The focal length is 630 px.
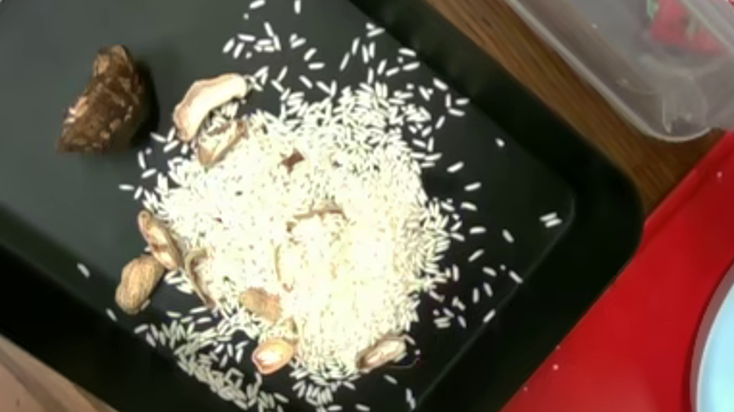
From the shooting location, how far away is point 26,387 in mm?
270

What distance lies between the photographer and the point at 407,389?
0.910 ft

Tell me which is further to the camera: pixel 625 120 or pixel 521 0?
pixel 625 120

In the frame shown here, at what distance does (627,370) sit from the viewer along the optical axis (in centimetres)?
28.1

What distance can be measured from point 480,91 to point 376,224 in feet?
0.221

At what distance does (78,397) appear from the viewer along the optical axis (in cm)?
27.2

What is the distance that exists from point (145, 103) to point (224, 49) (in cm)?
3.7

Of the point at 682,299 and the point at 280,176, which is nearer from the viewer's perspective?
the point at 280,176

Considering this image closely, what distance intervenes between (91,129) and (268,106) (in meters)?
0.067

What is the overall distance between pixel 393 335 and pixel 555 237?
0.082 meters

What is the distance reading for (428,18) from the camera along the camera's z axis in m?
0.220

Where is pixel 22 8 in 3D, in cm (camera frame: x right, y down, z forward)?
(-13.3, -7.6, 24.5)

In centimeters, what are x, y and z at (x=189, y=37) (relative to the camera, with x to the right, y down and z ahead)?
(-6.9, -6.6, 24.9)

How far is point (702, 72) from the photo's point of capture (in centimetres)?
24.9

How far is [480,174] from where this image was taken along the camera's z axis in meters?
0.263

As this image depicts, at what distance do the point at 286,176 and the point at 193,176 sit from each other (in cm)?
3.8

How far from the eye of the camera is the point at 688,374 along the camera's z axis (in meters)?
0.283

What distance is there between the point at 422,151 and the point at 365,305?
0.227ft

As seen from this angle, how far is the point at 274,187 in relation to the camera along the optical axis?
257 mm

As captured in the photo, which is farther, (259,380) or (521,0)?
(259,380)

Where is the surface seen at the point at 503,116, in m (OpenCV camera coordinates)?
(0.055, -0.036, 0.254)
